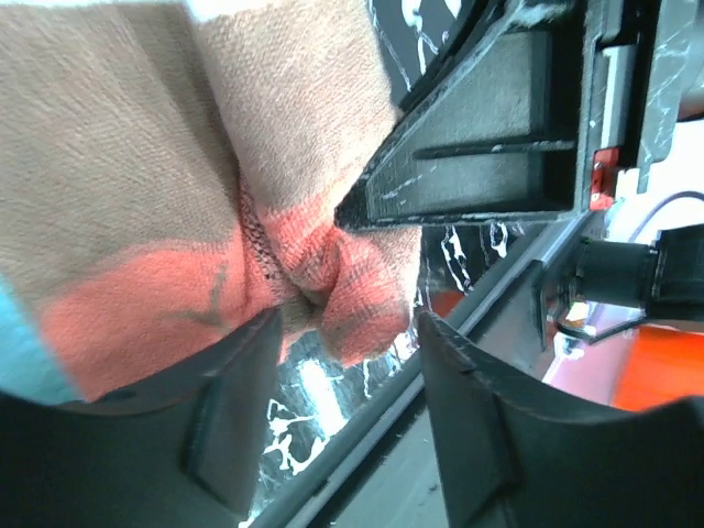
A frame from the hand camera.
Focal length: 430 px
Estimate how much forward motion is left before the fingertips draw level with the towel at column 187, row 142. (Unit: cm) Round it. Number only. 4
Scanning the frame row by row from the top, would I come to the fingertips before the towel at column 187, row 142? no
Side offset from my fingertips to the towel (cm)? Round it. left by 5
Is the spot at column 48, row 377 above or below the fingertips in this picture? below
